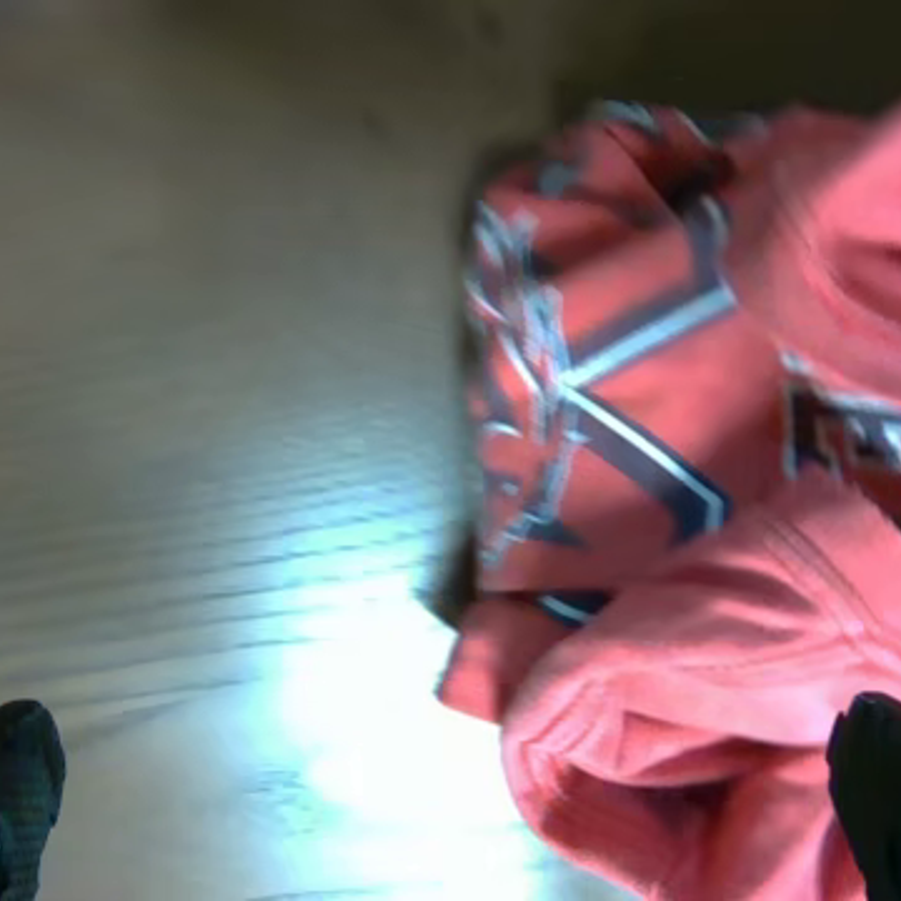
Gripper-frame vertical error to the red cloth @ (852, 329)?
0.023 m up
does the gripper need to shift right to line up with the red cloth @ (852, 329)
Yes
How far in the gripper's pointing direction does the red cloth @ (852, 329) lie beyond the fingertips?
0.086 m
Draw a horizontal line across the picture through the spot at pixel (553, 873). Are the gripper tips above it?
Yes
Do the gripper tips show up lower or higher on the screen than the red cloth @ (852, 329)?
Lower
